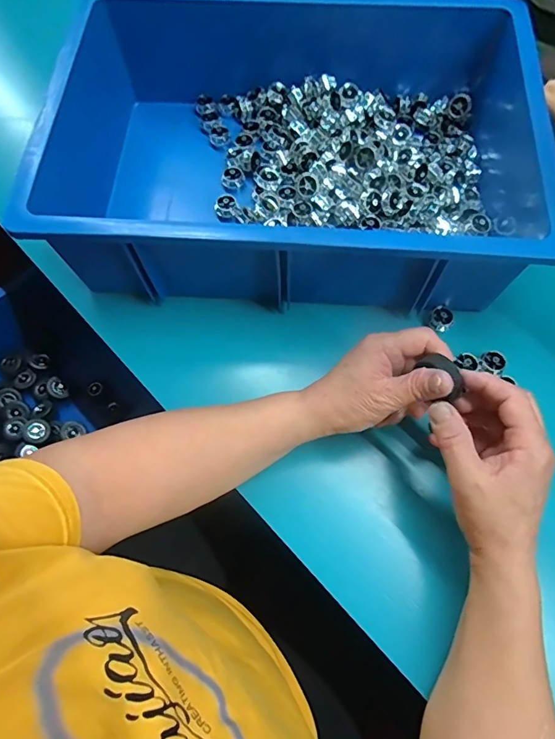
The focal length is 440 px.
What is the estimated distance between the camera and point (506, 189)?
47.9 centimetres

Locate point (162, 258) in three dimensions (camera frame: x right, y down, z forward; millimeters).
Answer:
(-98, -94, 386)

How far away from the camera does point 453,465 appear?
291mm

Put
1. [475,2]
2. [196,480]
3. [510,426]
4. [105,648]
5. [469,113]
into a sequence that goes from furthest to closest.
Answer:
[469,113]
[475,2]
[196,480]
[510,426]
[105,648]

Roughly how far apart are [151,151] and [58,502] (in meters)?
0.44

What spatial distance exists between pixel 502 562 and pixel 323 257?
0.26 metres

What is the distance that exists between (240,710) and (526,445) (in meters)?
0.24

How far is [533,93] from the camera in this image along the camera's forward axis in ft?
1.39

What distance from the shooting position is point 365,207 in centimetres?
45.9

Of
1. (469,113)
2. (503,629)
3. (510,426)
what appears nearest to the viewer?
(503,629)

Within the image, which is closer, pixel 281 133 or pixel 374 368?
pixel 374 368

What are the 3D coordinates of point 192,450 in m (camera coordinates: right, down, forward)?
(-0.063, 0.061, 0.326)

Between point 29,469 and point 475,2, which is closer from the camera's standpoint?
point 29,469

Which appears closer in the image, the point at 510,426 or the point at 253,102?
the point at 510,426

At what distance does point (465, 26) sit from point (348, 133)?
6.23 inches

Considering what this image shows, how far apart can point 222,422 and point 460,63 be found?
49.4 cm

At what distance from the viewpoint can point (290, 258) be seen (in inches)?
14.22

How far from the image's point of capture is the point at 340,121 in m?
0.52

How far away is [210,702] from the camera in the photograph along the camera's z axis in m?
0.23

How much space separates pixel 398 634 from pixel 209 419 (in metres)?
0.22

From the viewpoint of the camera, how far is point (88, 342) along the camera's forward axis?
0.70 m

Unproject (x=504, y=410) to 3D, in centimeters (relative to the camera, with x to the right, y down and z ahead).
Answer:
(15.7, 2.9, 30.0)

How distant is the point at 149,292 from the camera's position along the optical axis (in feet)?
1.42
